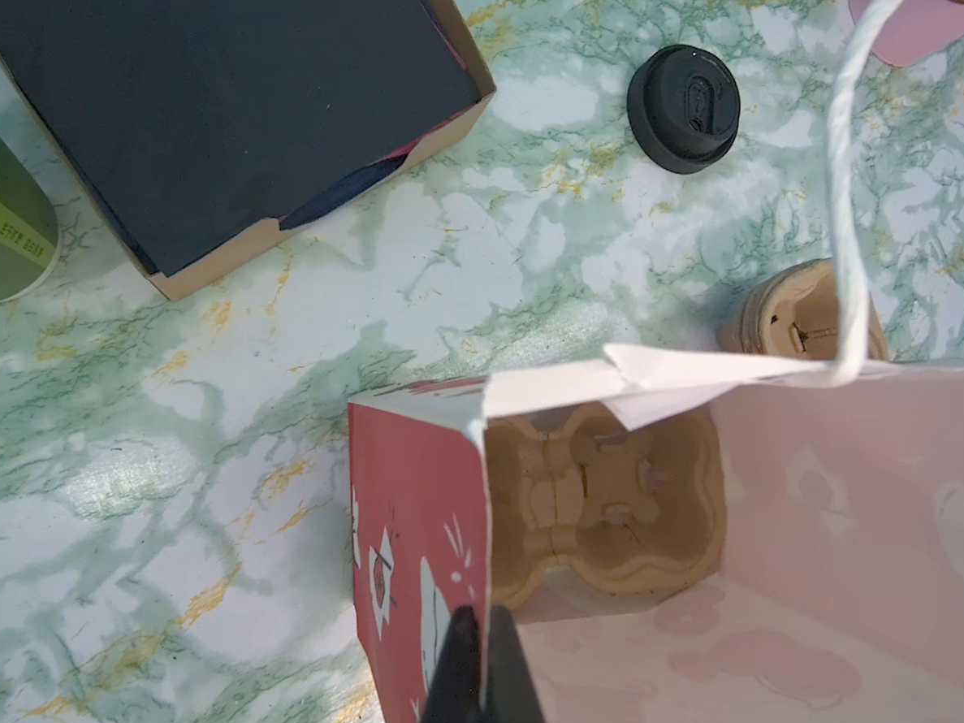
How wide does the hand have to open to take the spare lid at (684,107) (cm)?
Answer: Around 8.9 centimeters across.
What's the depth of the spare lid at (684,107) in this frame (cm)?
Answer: Looks like 40.1 centimeters.
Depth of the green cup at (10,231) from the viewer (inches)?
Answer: Estimated at 8.7 inches.
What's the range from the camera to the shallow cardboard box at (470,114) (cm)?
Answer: Depth: 32.9 centimeters.
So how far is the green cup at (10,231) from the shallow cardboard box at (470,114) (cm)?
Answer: It's about 23.2 centimeters.
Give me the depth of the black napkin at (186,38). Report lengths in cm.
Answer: Roughly 27.2 centimeters.
